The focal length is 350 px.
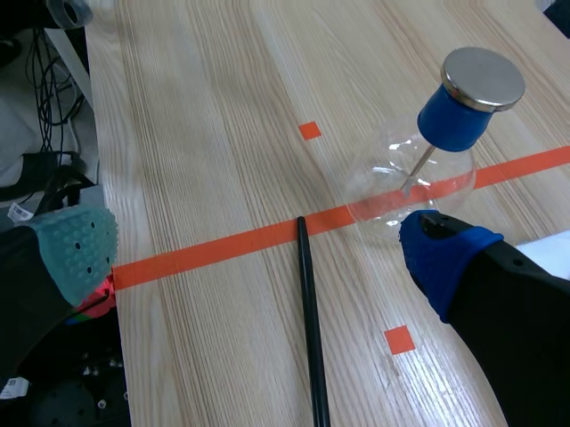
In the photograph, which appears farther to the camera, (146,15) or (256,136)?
(146,15)

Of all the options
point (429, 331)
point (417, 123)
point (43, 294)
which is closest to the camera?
point (43, 294)

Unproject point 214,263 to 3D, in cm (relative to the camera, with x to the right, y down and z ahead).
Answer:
(-6.5, 4.4, 29.5)

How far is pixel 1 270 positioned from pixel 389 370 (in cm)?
26.1

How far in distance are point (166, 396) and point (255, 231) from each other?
14.3 centimetres

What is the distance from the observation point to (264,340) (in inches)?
10.64

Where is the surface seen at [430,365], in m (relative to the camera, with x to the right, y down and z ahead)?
(0.109, 0.120, 0.269)

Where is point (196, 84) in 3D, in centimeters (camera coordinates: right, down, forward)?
(-10.4, -14.1, 38.4)

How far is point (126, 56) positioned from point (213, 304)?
1.005 feet

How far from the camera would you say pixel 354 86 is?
0.396m

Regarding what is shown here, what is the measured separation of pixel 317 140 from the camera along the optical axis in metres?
0.360

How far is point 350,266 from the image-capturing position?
0.301 metres

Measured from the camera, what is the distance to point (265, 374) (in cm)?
25.9

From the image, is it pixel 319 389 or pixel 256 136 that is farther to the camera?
pixel 256 136

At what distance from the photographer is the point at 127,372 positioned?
25.4 cm

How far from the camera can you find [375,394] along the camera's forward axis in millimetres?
258

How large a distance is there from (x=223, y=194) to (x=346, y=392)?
0.639 feet

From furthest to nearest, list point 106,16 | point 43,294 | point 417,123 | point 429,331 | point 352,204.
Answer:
point 106,16
point 352,204
point 429,331
point 417,123
point 43,294

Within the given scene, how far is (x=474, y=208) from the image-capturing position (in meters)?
0.334

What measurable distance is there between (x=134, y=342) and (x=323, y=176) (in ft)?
0.709

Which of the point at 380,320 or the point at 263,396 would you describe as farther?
the point at 380,320

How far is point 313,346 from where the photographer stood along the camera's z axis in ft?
0.875

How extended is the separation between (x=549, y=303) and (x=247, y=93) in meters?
0.364
